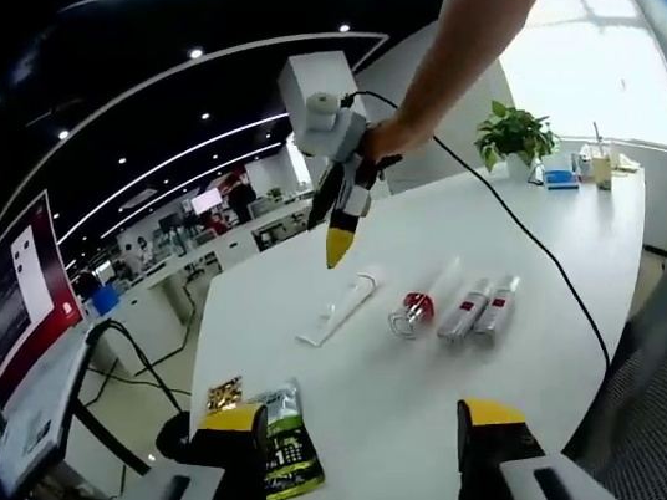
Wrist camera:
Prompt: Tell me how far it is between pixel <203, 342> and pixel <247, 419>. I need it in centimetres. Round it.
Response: Approximately 51 centimetres.

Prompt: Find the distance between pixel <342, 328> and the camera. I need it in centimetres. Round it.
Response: 38 centimetres, roughly.

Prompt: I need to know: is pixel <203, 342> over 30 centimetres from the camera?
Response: Yes.

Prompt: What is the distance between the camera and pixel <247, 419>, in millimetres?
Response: Around 85 millimetres.

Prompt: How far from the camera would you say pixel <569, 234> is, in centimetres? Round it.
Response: I'd say 37 centimetres.

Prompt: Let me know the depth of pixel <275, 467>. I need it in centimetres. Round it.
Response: Depth: 18 centimetres.

